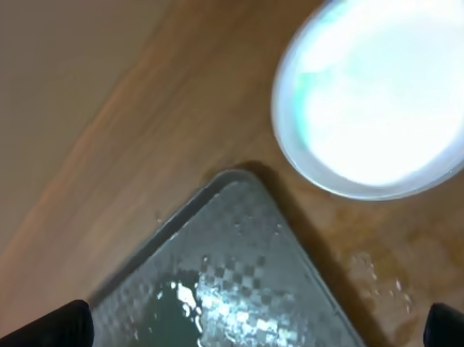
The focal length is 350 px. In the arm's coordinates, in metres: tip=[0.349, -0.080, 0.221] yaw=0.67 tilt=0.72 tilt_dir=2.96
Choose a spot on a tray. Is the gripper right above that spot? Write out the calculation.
Tray: at (217, 313)
Going straight down, the gripper lands at: (396, 254)
Gap right in the picture ≈ -0.188 m
Gap up in the picture ≈ -0.074 m
Picture right, in the arm's axes = (cos(yaw), sin(yaw)) = (cos(0.67), sin(0.67)) = (0.784, 0.621)
Picture up, in the arm's axes = (-sin(yaw), cos(yaw)) = (-0.621, 0.784)
Move = gap right * picture right + gap up * picture up = -0.188 * (0.784, 0.621) + (-0.074) * (-0.621, 0.784) = (-0.101, -0.175) m
Goal = tip + move = (0.349, -0.080) + (-0.101, -0.175) = (0.248, -0.255) m
Distance to move = sqrt((-0.101)^2 + (-0.175)^2) = 0.202 m
Lined up (within 0.02 m)? 0.202 >= 0.02, so no
